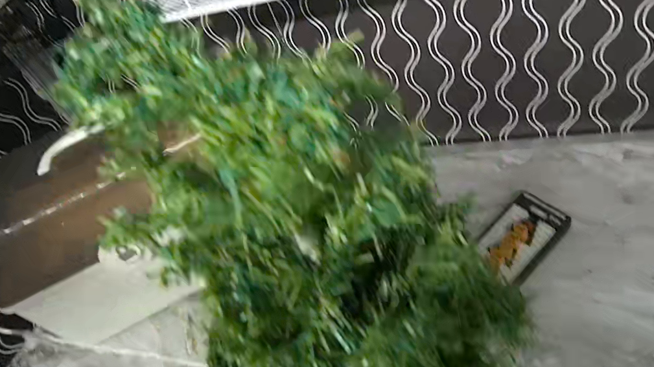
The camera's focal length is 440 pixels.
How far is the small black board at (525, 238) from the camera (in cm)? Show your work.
Physical size ≈ 6.9 cm
Endpoints: (498, 214), (544, 255)
Size in the image = √((544 − 498)² + (255 − 214)²) = 62 px
Distance = focal length × physical size / size in the image = 440 × 6.9 / 62 = 49.0 cm
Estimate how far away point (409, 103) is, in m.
0.673
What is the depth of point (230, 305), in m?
0.198
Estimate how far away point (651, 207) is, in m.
0.511
